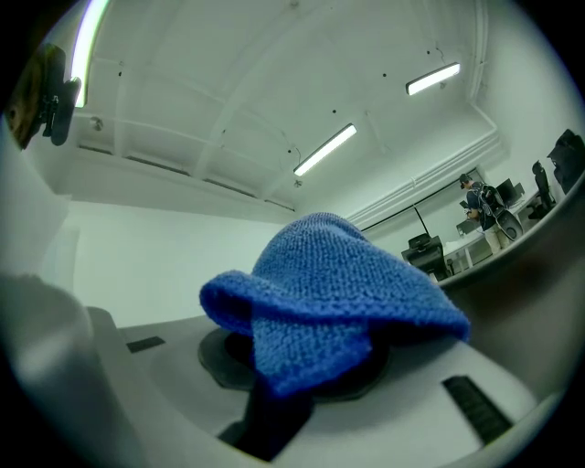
Q1. Judging from the image, how far is the point at (228, 131) from the point at (299, 128)?
Options: 2.48m | 5.21m | 0.56m | 1.18m
A1. 1.18m

Q2. Tell me the distance from the viewpoint to the point at (299, 128).
Options: 2.07m | 4.07m | 1.05m
A2. 2.07m

Q3. In this image, is the point at (228, 131) over 3m away from the camera?
Options: No | Yes
A3. No

Q4. From the camera's viewpoint, is the point at (227, 228) closer in than the point at (236, 194)?
Options: Yes | No
A4. Yes

Q5. What's the depth to the point at (390, 128)?
Options: 2.06m | 0.59m | 1.10m
A5. 2.06m

Q6. What is the distance between the camera and the point at (265, 221)?
Options: 3.07m | 1.48m
A6. 3.07m

